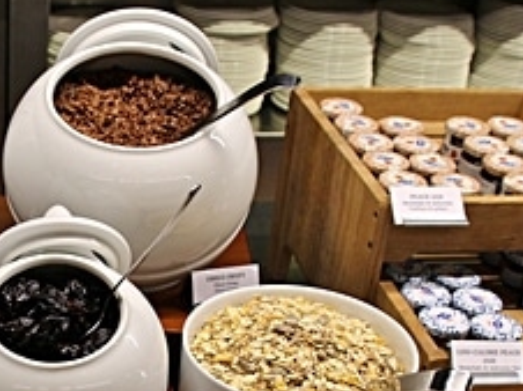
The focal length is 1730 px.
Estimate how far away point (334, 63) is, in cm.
195.2
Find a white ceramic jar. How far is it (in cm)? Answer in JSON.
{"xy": [128, 167], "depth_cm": 132.6}
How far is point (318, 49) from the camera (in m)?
1.944
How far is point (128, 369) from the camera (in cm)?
120.4
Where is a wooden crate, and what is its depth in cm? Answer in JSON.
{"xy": [359, 204], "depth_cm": 145.2}
